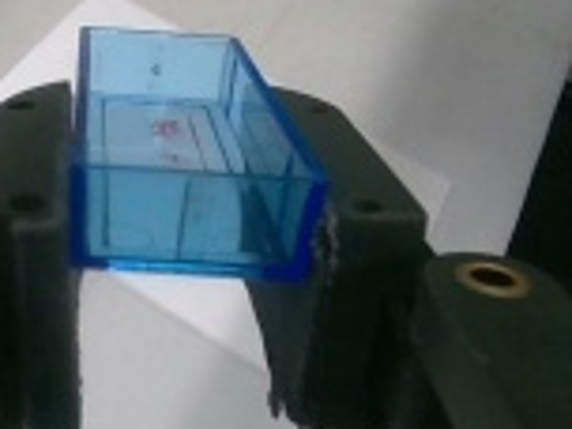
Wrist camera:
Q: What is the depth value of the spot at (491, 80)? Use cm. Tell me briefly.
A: The spot at (491, 80) has a depth from the camera of 34.4 centimeters.
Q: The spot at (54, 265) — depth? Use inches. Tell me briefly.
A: In this image, the depth of the spot at (54, 265) is roughly 3.1 inches.
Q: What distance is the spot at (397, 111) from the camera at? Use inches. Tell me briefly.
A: The spot at (397, 111) is at a depth of 12.5 inches.
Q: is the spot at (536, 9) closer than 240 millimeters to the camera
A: No
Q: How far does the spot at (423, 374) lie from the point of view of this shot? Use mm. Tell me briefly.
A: Relative to the camera, the spot at (423, 374) sits at a depth of 84 millimeters.
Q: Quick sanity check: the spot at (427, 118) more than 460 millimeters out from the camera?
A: No
